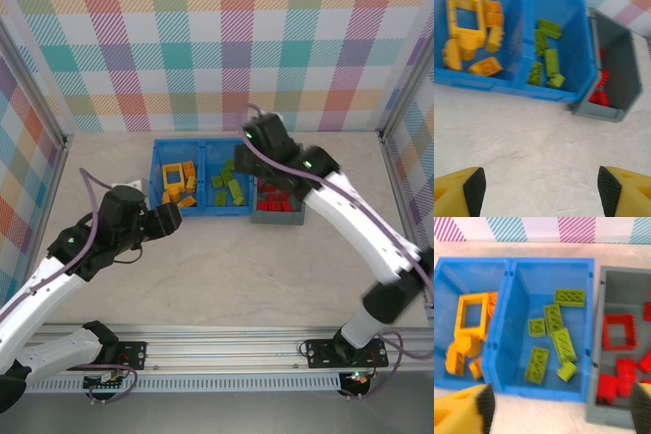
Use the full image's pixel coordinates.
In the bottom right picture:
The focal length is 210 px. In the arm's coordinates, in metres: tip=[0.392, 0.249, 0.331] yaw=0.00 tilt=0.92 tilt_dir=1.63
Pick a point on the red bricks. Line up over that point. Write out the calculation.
Red bricks: at (627, 370)
Going straight down, the gripper lands at: (574, 413)
Offset right in the picture ~ 0.096 m
Offset up in the picture ~ 0.068 m
Picture right, in the arm's axes = (cos(yaw), sin(yaw)) = (cos(0.00), sin(0.00)) = (1.000, 0.000)
Picture up, in the arm's axes = (-sin(yaw), cos(yaw)) = (0.000, 1.000)
Move = offset right * picture right + offset up * picture up = 0.096 * (1.000, 0.000) + 0.068 * (0.000, 1.000) = (0.096, 0.068) m
Target = tip + move = (0.392, 0.249) + (0.096, 0.068) = (0.488, 0.317) m
Distance to move = sqrt(0.096**2 + 0.068**2) = 0.118 m
Lined up already (within 0.02 m)? 0.118 >= 0.02, so no
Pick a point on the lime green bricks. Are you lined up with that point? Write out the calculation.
Lime green bricks: at (561, 343)
Going straight down, the gripper lands at: (574, 413)
Offset right in the picture ~ -0.019 m
Offset up in the picture ~ 0.121 m
Picture right, in the arm's axes = (cos(yaw), sin(yaw)) = (cos(0.00), sin(0.00)) = (1.000, 0.000)
Picture up, in the arm's axes = (-sin(yaw), cos(yaw)) = (0.000, 1.000)
Move = offset right * picture right + offset up * picture up = -0.019 * (1.000, 0.000) + 0.121 * (0.000, 1.000) = (-0.019, 0.121) m
Target = tip + move = (0.392, 0.249) + (-0.019, 0.121) = (0.373, 0.370) m
Distance to move = sqrt((-0.019)**2 + 0.121**2) = 0.122 m
Lined up (within 0.02 m)? 0.122 >= 0.02, so no
